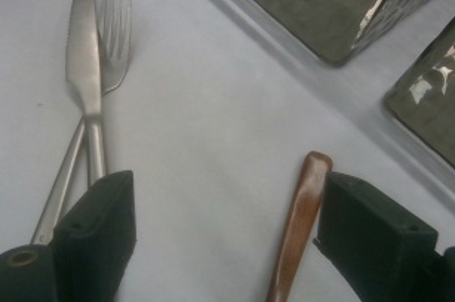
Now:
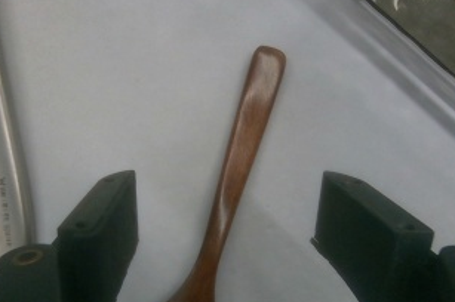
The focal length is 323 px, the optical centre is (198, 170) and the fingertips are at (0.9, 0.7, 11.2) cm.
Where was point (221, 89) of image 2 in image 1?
[278, 183]
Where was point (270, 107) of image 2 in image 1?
[319, 201]
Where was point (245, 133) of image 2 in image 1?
[298, 223]
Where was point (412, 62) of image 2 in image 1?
[439, 172]
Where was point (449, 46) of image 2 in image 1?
out of view
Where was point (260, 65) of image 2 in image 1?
[311, 168]
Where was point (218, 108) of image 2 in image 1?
[275, 199]
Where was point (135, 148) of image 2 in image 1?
[204, 227]
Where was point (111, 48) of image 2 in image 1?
[190, 143]
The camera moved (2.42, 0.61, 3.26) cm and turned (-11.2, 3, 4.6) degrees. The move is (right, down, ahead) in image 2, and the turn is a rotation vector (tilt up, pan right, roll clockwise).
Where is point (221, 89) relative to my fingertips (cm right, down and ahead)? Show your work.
In image 1: (278, 183)
Lens distortion: small
With the camera's turn undone = (278, 183) rotated by (11.2, -3, -4.6) degrees = (259, 114)
Shift in x = 259 − 221 = 38 px
Pixels from centre = 259 − 198 = 61 px
Depth = (focal length × move right − pixels from centre × move ahead) ÷ shift = (323 × 2.42 − 61 × 3.26) ÷ 38 = (781.66 − 198.86) ÷ 38 = 582.8 ÷ 38 = 15.3 cm
Right of the camera = (x − centre x) × depth ÷ focal length = (221 − 198) × 15.3 ÷ 323 = 1.1 cm
Down from the camera = (y − centre y) × depth ÷ focal length = (89 − 170) × 15.3 ÷ 323 = -3.8 cm
From the fingertips = (right, down, depth) − fingertips = (1.1, -3.8, 15.3) − (0.9, 0.7, 11.2) = (0.2, -4.5, 4.1) cm
Is that point where the fingertips would close? no
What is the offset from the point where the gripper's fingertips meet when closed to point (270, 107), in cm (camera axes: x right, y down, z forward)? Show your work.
In image 1: (319, 201)
Lens distortion: small
With the camera's turn undone = (319, 201) rotated by (11.2, -3, -4.6) degrees = (300, 129)
Shift in x = 300 − 270 = 30 px
Pixels from centre = 300 − 198 = 102 px
Depth = (focal length × move right − pixels from centre × move ahead) ÷ shift = (323 × 2.42 − 102 × 3.26) ÷ 30 = (781.66 − 332.52) ÷ 30 = 449.14 ÷ 30 = 15.0 cm
Right of the camera = (x − centre x) × depth ÷ focal length = (270 − 198) × 15.0 ÷ 323 = 3.3 cm
Down from the camera = (y − centre y) × depth ÷ focal length = (107 − 170) × 15.0 ÷ 323 = -2.9 cm
From the fingertips = (right, down, depth) − fingertips = (3.3, -2.9, 15.0) − (0.9, 0.7, 11.2) = (2.4, -3.6, 3.8) cm
Is that point where the fingertips would close? no
